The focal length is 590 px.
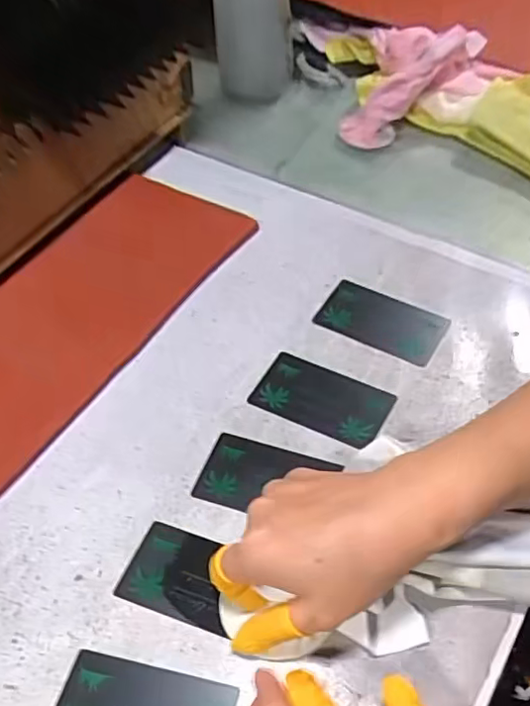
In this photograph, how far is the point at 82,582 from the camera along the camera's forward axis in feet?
1.017

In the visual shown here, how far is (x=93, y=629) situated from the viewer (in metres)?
0.290

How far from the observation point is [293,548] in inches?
9.59

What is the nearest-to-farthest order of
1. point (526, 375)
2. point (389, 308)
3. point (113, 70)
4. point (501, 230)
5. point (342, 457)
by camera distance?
1. point (342, 457)
2. point (526, 375)
3. point (389, 308)
4. point (501, 230)
5. point (113, 70)

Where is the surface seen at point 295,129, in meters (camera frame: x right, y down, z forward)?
(0.033, -0.187, 0.628)

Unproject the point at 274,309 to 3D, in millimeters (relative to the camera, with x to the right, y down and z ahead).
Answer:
(9, -23, 450)

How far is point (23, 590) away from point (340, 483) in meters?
0.184

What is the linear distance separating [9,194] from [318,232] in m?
0.219

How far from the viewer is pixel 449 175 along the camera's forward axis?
1.827 ft

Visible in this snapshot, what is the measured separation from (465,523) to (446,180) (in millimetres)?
374

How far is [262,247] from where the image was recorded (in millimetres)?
495

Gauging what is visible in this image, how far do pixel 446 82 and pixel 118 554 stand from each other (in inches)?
19.26

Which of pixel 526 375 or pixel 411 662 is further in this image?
pixel 526 375

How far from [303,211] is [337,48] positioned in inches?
10.17

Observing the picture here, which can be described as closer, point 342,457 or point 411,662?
point 411,662

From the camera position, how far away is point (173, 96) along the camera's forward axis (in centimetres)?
59.1

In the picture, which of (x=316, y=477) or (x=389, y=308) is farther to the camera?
(x=389, y=308)

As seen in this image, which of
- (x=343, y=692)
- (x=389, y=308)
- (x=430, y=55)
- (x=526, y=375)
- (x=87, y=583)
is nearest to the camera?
(x=343, y=692)

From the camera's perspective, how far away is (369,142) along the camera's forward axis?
0.594 m

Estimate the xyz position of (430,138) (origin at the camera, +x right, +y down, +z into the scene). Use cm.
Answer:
(15.1, -17.5, 59.5)

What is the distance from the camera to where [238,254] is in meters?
0.493

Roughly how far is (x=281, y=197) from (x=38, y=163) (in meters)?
0.184

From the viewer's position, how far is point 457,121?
59.2 cm
